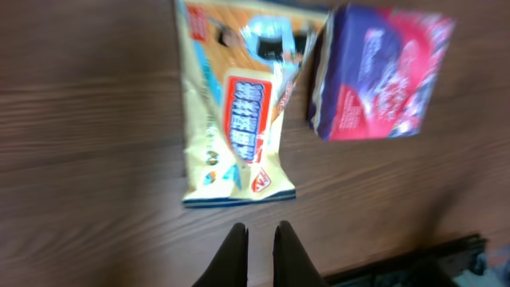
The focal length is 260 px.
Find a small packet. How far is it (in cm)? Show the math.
Location: (383, 45)
Opposite edges: (315, 68), (433, 83)
Size in the image = √((433 − 315)² + (83 − 68)²) = 119 px
Physical size ≈ 12.2 cm
Distance from the camera = focal length × physical size / size in the image = 260 × 12.2 / 119 = 26.7 cm
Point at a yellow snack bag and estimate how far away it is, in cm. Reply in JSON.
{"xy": [247, 40], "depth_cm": 23.4}
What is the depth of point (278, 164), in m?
0.303
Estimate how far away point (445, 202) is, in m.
0.437
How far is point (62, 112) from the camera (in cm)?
25.1
